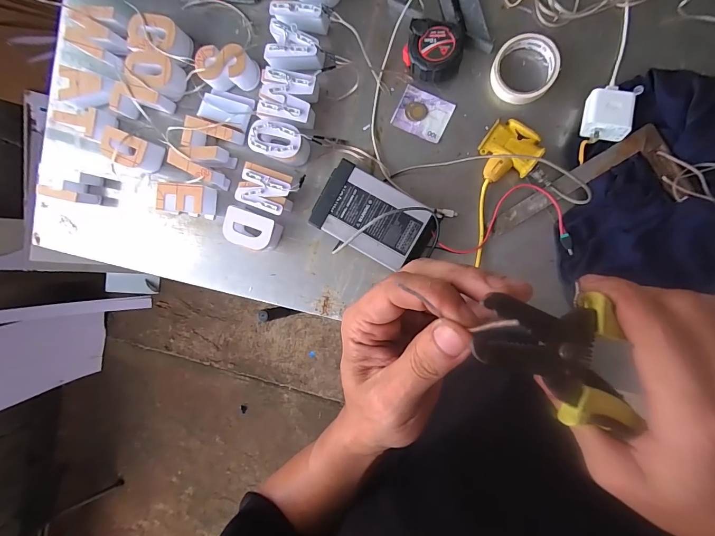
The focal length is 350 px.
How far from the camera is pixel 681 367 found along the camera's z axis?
0.154 metres

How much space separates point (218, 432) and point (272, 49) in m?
1.480

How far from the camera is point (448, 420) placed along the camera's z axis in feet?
0.876

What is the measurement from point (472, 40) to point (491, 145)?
171 millimetres

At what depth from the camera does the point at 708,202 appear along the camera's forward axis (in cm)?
45.4

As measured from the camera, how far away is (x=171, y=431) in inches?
61.43

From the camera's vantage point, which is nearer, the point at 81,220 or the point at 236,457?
the point at 81,220

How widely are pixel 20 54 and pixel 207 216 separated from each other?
1128 millimetres

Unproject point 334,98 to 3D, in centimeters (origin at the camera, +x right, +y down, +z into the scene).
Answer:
(-3.9, -28.2, 58.5)

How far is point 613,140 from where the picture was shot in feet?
1.579

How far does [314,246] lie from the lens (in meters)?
0.598

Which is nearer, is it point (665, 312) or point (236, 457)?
point (665, 312)

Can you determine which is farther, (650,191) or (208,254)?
(208,254)

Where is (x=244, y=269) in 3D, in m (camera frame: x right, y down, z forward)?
(-0.199, 0.003, 0.620)

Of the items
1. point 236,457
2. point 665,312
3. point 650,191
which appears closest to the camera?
point 665,312

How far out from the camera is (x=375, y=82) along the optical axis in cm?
56.5

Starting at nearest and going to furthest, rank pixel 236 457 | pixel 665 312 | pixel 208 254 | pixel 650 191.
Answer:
1. pixel 665 312
2. pixel 650 191
3. pixel 208 254
4. pixel 236 457

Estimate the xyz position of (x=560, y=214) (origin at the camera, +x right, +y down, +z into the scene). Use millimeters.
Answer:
(298, -78, 519)

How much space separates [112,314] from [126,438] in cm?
58.6

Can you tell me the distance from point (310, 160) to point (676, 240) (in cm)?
54.2

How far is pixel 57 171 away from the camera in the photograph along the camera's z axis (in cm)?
66.3

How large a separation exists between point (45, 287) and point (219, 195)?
117.7 centimetres

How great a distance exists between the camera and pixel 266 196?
0.554 meters
